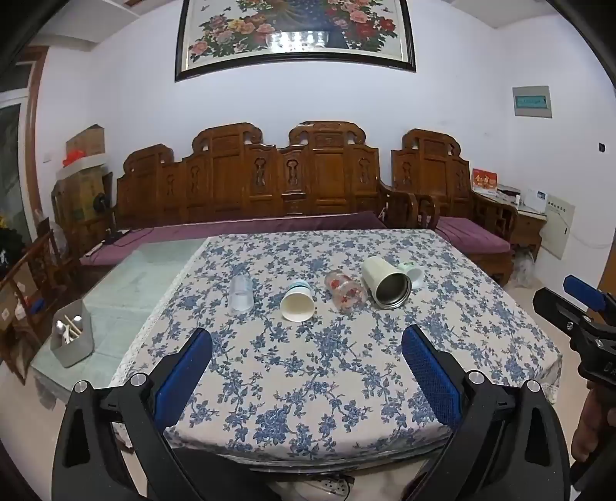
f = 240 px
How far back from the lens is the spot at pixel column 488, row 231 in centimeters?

122.4

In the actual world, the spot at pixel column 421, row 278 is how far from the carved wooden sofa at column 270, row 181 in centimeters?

123.6

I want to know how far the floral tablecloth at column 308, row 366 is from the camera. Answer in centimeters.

37.4

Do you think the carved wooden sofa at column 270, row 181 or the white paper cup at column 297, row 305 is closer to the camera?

white paper cup

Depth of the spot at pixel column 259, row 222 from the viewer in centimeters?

144.0

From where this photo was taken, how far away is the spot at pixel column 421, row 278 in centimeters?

56.7

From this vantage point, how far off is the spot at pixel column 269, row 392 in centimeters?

33.0

